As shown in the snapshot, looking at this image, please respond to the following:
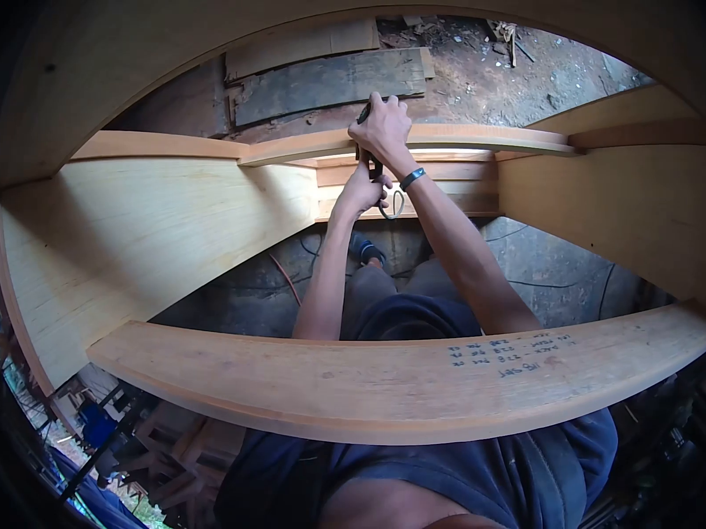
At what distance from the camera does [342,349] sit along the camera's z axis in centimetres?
24.1

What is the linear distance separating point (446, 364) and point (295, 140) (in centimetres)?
59.5

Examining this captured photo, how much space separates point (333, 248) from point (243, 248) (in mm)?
366

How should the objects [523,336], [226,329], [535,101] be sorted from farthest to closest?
[226,329], [535,101], [523,336]

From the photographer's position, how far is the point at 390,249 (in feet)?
4.614

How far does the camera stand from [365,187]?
0.433 meters

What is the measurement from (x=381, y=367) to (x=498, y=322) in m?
0.188

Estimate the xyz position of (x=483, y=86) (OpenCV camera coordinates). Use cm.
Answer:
(71.7, -99.1, 113.8)

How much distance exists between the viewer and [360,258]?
4.576 ft

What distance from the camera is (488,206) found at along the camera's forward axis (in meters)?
1.207

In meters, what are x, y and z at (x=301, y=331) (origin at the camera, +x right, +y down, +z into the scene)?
(-0.080, 0.104, 0.405)

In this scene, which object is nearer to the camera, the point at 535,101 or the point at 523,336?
the point at 523,336

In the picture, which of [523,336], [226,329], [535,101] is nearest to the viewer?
[523,336]

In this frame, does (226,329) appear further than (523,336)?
Yes

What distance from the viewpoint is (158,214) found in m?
0.375

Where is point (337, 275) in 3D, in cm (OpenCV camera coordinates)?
(-2.4, 1.7, 41.8)

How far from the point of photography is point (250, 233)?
70.1 cm

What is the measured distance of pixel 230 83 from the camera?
1.268 m

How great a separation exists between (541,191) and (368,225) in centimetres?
83.4

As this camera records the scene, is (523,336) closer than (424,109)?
Yes

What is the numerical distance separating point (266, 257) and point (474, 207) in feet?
3.865

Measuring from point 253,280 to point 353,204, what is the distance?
51.65 inches

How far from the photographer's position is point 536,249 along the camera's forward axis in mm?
1260
